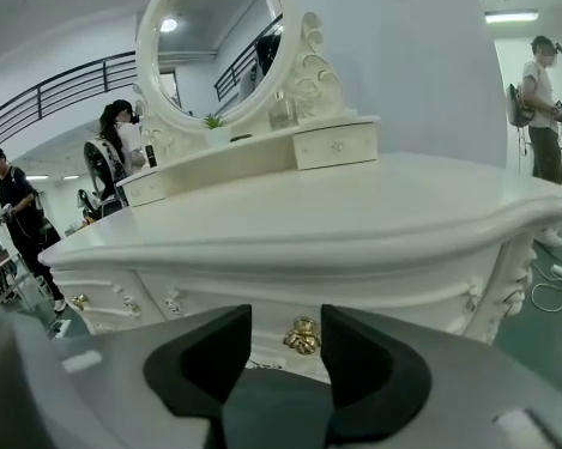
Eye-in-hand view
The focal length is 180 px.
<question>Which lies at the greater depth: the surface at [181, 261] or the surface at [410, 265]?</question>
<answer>surface at [181, 261]</answer>
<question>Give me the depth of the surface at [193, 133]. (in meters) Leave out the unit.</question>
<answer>0.472</answer>
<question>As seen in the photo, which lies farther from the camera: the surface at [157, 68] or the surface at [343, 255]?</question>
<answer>surface at [157, 68]</answer>
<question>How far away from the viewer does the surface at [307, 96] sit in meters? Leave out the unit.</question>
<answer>0.386</answer>
